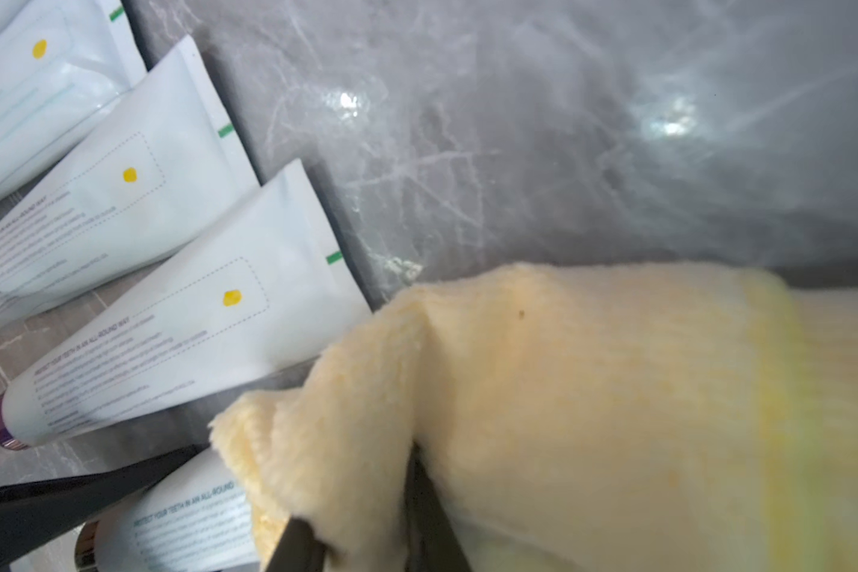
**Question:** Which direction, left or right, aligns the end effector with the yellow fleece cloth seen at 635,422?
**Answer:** right

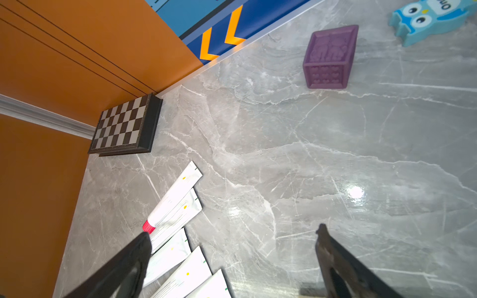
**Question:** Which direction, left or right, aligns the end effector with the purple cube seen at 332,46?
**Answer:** right

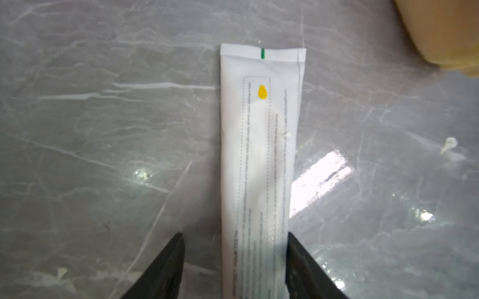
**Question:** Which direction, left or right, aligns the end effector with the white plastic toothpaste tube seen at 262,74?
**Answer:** right

